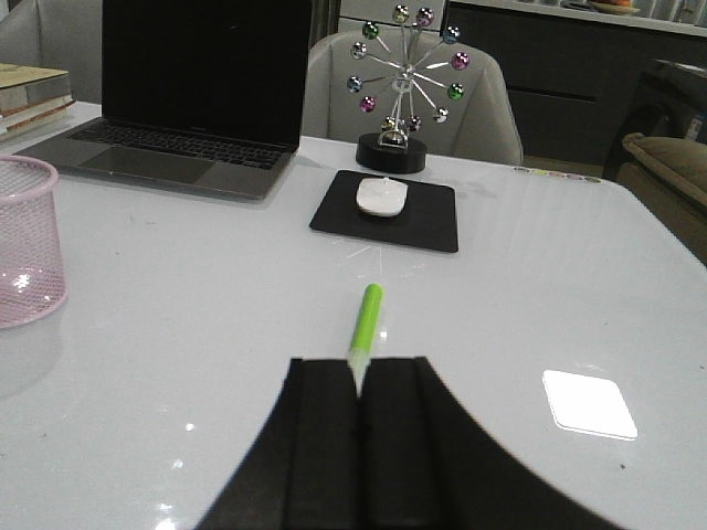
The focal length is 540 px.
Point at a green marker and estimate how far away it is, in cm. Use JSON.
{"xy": [359, 350], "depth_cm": 39.2}
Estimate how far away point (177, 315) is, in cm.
42.5
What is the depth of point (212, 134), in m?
0.810
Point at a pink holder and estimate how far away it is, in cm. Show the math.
Location: (33, 287)
Endpoints: (33, 159), (33, 319)
Size in pixels = 319 - 159 = 160 px
Physical size: about 12.0 cm
Distance from the camera = focal length * physical size / size in pixels = 540 * 12.0 / 160 = 40.5 cm
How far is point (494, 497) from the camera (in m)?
0.072
